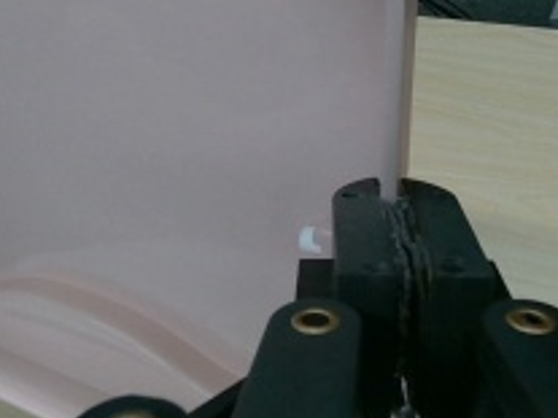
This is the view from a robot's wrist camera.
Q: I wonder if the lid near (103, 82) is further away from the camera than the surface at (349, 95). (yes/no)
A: Yes.
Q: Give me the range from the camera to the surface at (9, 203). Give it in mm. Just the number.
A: 213
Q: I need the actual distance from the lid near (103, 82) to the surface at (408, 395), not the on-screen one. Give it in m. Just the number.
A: 0.134
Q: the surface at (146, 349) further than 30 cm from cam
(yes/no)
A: No.
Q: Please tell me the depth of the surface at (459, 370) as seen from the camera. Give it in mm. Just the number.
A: 76
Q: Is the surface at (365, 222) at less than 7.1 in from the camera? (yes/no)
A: Yes.
